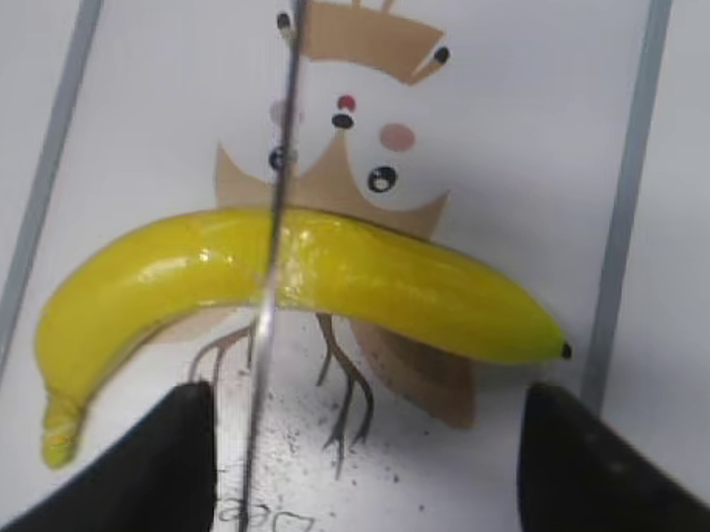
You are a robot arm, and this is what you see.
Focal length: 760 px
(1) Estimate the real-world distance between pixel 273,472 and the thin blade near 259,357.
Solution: 4.1 centimetres.
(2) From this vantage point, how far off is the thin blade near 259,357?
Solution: 27.9 centimetres.
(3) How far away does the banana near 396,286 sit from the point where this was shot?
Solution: 25.0 centimetres.
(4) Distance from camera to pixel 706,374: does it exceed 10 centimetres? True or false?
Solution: True.
